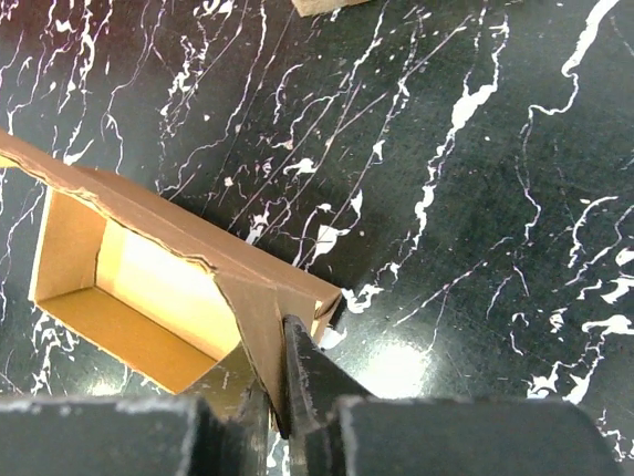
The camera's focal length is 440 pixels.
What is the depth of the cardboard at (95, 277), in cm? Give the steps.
True size ≈ 10.5 cm
Endpoints: (70, 327), (142, 187)
Size in pixels = sqrt((142 - 70)^2 + (327 - 187)^2) = 157 px
Depth = focal length * true size / size in pixels = 440 * 10.5 / 157 = 29.4 cm
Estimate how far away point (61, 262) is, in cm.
29.2
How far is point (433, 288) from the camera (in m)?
0.249
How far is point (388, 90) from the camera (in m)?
0.254
